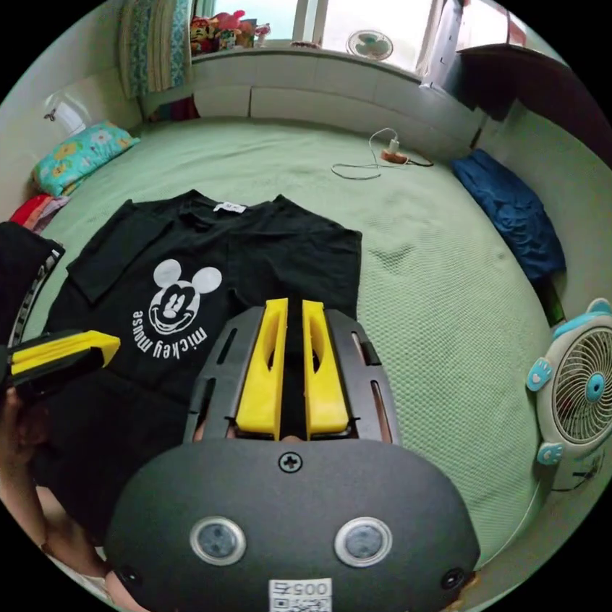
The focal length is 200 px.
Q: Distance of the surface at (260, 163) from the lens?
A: 19.7 inches
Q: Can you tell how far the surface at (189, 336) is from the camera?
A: 8.7 inches
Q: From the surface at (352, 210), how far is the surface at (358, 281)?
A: 8.5 inches
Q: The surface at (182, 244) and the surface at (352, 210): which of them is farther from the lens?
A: the surface at (352, 210)
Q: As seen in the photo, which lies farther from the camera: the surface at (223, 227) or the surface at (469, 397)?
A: the surface at (223, 227)
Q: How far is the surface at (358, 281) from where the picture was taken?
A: 11.1 inches
